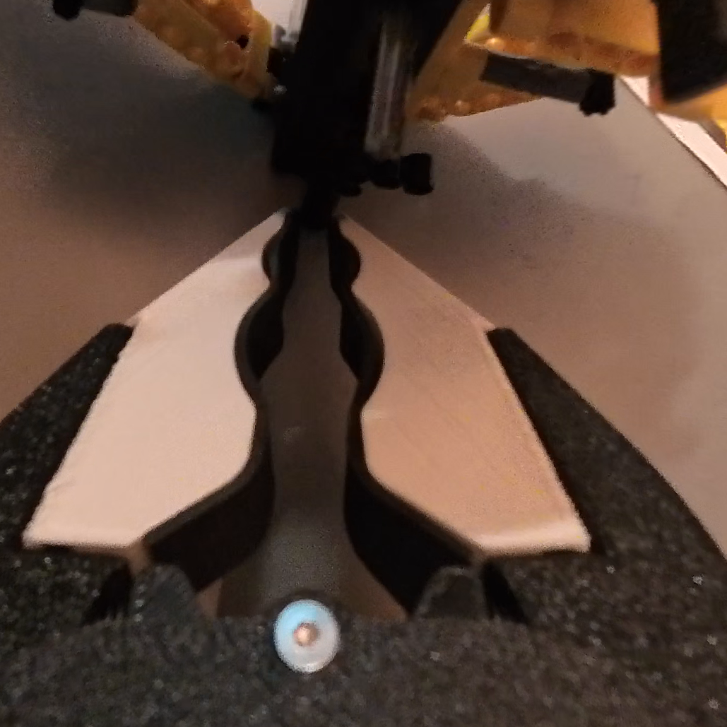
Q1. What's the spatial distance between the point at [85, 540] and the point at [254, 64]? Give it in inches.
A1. 4.3 inches

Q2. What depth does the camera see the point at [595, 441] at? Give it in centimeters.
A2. 8.1 centimeters

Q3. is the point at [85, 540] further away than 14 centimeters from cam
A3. nope

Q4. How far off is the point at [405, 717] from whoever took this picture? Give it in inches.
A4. 2.1 inches

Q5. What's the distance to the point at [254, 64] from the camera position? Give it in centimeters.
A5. 12.5 centimeters

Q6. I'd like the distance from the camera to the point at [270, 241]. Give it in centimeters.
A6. 11.6 centimeters

